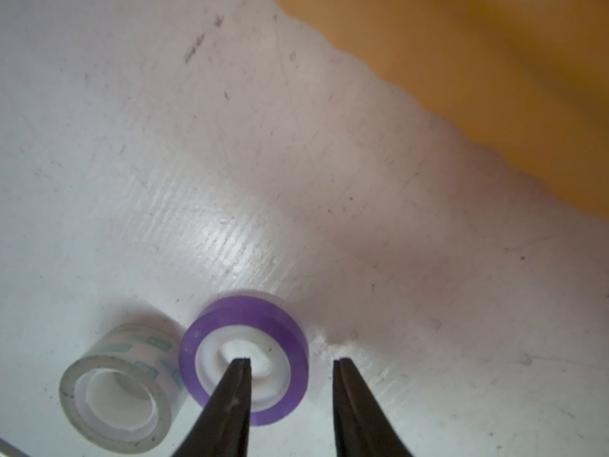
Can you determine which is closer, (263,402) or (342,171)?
(342,171)

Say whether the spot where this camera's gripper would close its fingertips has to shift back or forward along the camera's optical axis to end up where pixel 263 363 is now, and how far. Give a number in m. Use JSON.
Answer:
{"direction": "forward", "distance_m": 0.018}

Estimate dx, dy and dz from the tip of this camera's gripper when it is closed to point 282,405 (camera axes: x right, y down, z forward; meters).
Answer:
(-0.008, 0.020, 0.015)

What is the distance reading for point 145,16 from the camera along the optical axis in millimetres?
82

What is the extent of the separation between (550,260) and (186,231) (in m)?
0.136

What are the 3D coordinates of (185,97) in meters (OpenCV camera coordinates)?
(-0.041, -0.042, 0.087)

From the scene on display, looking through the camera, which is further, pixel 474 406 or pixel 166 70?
pixel 474 406

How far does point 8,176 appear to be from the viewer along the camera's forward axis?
0.319ft

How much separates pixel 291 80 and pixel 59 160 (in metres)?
0.092

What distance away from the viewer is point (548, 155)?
0.086 m

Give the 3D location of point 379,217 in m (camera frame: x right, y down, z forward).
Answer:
(0.027, -0.004, 0.095)

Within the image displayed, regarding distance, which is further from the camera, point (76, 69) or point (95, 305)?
point (95, 305)

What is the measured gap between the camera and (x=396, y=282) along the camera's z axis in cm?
10.0

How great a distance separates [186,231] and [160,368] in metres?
0.053

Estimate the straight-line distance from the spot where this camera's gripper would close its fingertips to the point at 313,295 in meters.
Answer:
0.027

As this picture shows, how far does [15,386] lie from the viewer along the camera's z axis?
0.405 feet

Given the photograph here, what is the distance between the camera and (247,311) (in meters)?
0.101

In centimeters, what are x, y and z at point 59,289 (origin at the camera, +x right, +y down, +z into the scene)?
(-10.6, 2.5, 10.8)

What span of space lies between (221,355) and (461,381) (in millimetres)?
103

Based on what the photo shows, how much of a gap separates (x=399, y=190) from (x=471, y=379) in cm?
8.2

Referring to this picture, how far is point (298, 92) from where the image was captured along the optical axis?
0.086 metres

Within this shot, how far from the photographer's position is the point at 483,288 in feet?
0.324

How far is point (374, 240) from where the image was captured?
97mm

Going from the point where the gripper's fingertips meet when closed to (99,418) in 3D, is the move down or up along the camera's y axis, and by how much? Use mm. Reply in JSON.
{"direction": "down", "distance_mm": 24}
